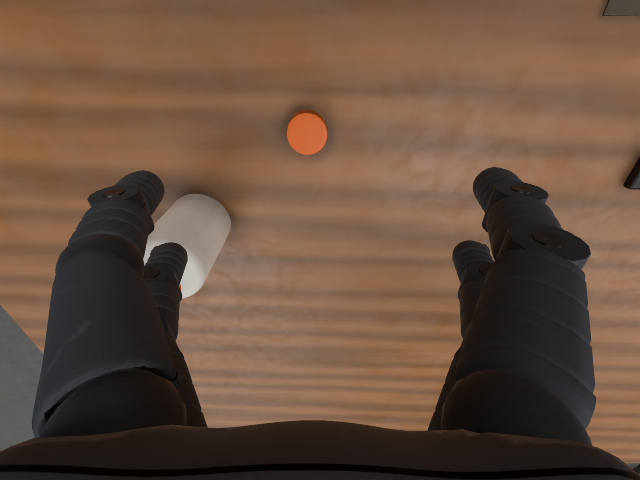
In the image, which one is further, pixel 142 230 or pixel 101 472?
pixel 142 230

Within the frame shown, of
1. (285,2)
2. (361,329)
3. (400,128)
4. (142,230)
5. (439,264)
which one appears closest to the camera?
(142,230)

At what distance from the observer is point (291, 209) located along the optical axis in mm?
328

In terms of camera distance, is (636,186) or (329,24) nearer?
(329,24)

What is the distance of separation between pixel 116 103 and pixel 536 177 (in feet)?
1.38

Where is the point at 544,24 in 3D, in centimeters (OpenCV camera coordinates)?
(18.0, -17.3, 23.4)

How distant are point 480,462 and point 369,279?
35.7 centimetres

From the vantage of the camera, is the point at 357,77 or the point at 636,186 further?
the point at 636,186

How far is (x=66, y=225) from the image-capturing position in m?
0.34

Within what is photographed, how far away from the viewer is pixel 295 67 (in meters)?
0.25

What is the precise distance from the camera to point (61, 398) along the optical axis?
0.04 m

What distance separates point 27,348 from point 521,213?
269.3cm

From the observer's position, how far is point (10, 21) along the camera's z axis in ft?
0.77

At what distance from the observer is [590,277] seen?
14.95 inches

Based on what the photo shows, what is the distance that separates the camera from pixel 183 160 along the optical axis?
0.976ft

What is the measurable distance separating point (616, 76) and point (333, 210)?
0.909 ft

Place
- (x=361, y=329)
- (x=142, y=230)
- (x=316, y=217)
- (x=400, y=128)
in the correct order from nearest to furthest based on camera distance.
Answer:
1. (x=142, y=230)
2. (x=400, y=128)
3. (x=316, y=217)
4. (x=361, y=329)

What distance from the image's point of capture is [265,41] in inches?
9.50

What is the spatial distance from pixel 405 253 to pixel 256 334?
25.7 centimetres

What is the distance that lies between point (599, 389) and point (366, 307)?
1.593 feet

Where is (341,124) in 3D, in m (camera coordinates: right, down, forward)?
(0.021, -0.110, 0.277)

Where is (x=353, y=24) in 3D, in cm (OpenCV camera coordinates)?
(2.7, -17.4, 23.5)

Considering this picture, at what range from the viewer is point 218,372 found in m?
0.51
